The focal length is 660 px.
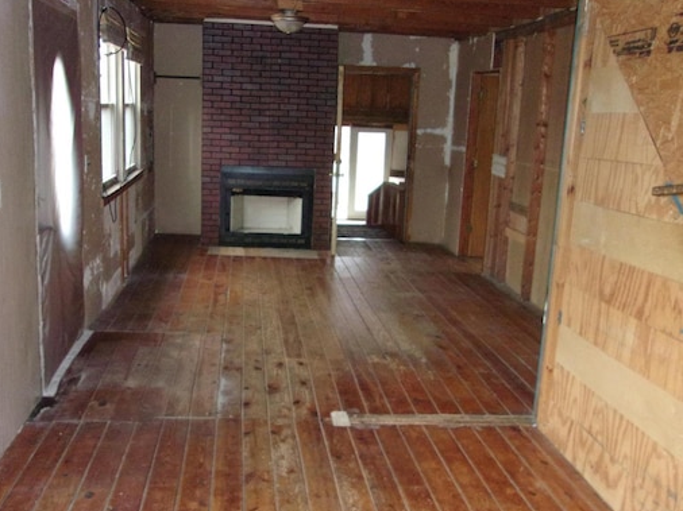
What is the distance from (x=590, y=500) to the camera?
110 inches

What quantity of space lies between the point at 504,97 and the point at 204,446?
4648mm

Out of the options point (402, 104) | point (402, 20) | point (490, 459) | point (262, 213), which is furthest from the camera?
point (402, 104)

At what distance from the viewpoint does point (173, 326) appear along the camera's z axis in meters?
4.65

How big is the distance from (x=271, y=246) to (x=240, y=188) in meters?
0.75

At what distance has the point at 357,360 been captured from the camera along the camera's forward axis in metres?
4.20

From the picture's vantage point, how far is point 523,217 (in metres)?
5.90

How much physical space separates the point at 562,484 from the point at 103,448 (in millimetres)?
2038

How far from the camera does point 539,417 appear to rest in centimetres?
343

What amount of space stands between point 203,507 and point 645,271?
1939mm

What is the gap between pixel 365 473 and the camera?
2.88 meters

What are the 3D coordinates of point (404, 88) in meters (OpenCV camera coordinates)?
(1.13, -3.03, 11.84)

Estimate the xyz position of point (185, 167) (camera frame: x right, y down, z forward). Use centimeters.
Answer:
(-190, -107, 792)

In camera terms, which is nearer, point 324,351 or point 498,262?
point 324,351

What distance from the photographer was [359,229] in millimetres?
10153

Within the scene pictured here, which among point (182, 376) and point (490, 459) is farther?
point (182, 376)

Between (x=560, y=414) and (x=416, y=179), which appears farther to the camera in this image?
(x=416, y=179)

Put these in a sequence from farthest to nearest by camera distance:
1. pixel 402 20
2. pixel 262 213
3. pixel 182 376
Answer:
pixel 262 213 → pixel 402 20 → pixel 182 376

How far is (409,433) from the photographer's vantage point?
3.27 meters

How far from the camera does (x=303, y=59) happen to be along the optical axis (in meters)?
7.27

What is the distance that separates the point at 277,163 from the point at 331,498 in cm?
524

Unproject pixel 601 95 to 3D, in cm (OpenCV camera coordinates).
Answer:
(114, -71, 292)

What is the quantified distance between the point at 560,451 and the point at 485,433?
358 millimetres
